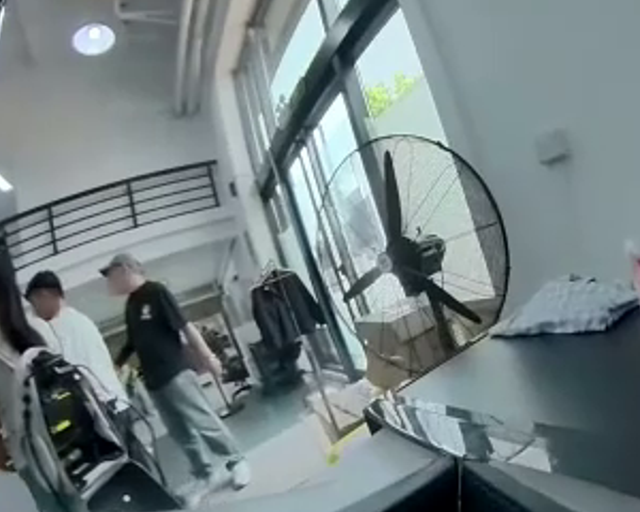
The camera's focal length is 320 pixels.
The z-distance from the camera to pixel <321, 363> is 3.938 meters.
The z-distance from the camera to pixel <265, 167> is 4.304 meters.
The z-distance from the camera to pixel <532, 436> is 0.208 meters.
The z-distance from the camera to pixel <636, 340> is 0.245 meters.
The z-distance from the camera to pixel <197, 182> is 5.222 meters.
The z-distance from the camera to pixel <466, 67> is 0.996 meters.
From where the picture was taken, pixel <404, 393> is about 0.449 meters away.
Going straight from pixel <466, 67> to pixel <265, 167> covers 3.531 meters.
